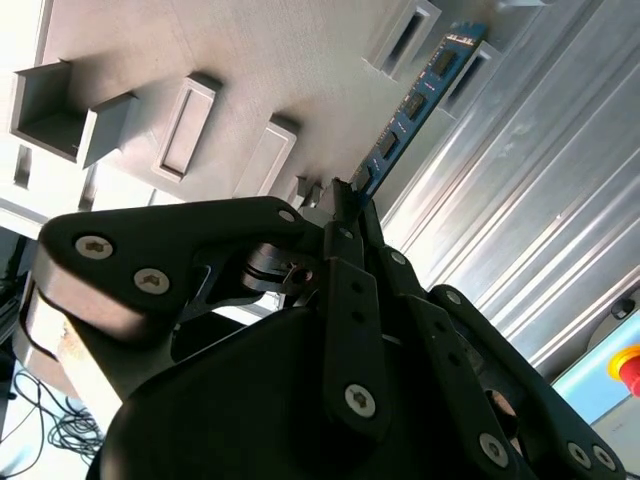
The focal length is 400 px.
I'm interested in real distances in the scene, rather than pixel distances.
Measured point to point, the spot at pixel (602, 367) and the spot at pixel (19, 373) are 172 centimeters apart.
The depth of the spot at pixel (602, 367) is 28 centimeters.
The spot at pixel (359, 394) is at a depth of 7 centimeters.
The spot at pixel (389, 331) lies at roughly 10 centimeters from the camera.
